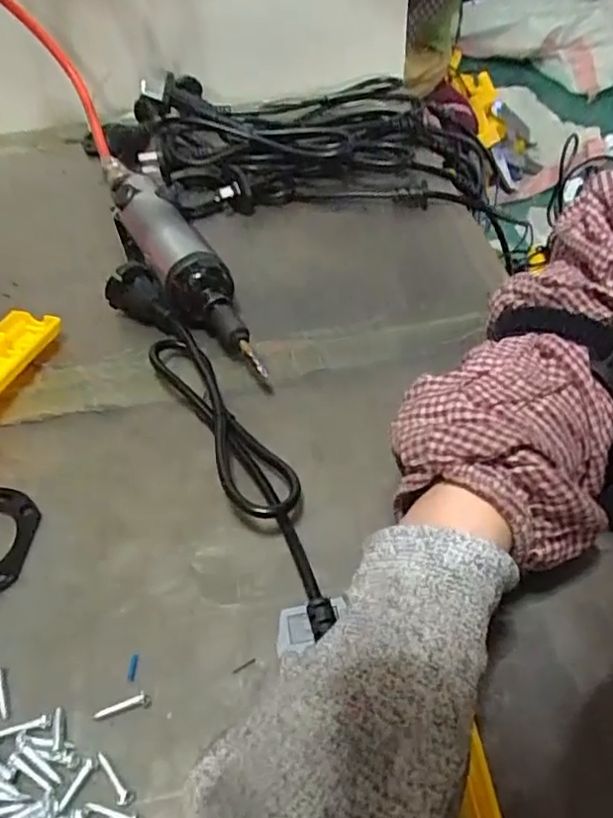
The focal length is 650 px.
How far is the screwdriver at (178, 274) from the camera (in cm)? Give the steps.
Opposite edges: (106, 161), (270, 389)
Real size parallel to the image plane ~ 19.0 cm
Size in the image = sqrt((270 - 106)**2 + (389 - 161)**2) = 281 px
Depth = focal length * real size / size in the image = 650 * 19.0 / 281 = 44.0 cm
